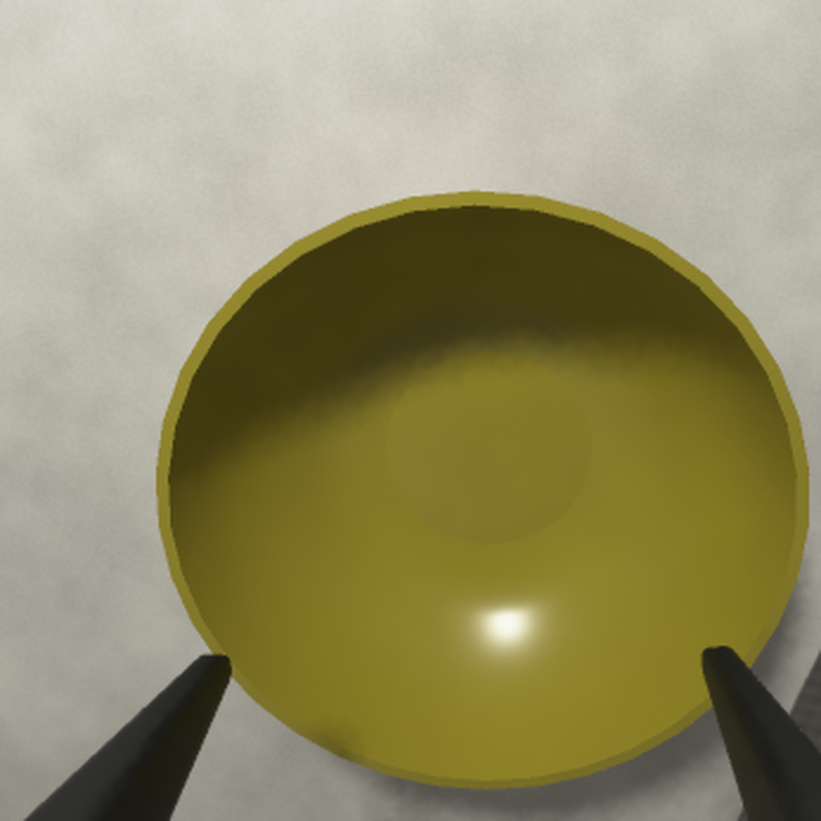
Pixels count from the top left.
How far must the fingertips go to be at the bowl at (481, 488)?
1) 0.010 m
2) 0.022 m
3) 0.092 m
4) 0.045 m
3

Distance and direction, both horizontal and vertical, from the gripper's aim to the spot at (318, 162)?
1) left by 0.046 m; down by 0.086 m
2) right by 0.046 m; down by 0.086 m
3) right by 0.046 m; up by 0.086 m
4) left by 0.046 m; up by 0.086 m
4

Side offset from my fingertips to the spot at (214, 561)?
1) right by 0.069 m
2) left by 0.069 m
2

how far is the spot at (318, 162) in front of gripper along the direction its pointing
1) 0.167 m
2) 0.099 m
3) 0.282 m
2

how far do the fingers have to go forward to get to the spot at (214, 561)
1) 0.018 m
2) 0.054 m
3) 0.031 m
2

